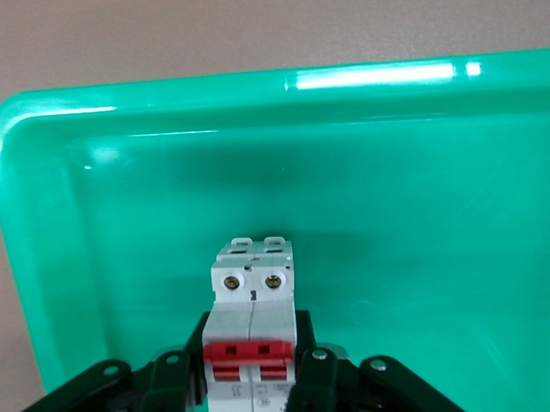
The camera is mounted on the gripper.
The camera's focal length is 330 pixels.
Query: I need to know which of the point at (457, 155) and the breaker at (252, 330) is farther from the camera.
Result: point at (457, 155)
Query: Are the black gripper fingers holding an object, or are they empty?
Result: The gripper fingers are holding an object.
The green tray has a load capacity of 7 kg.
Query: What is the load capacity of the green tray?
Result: The load capacity of the green tray is 7 kg.
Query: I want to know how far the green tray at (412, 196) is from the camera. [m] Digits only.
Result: 0.17
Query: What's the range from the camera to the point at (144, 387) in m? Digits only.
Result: 0.11
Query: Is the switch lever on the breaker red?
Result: Yes, the switch lever on the breaker is red.
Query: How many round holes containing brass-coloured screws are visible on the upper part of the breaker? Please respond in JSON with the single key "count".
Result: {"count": 2}
